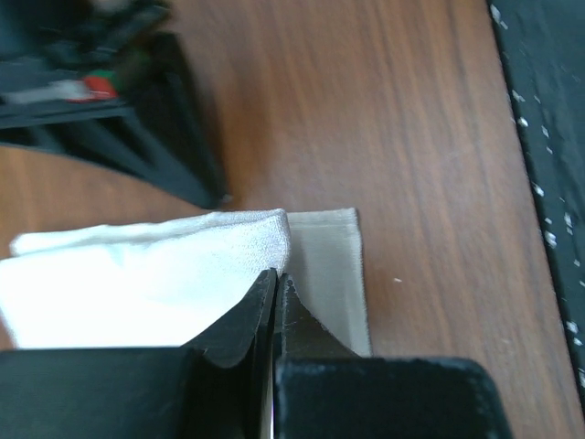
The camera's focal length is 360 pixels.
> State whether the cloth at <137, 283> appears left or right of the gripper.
Left
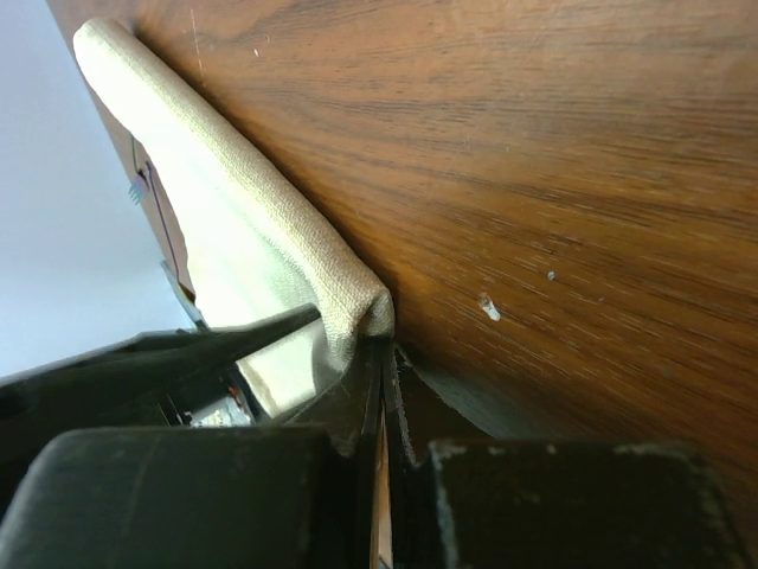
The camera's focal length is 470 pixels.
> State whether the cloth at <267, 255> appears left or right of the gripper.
Left
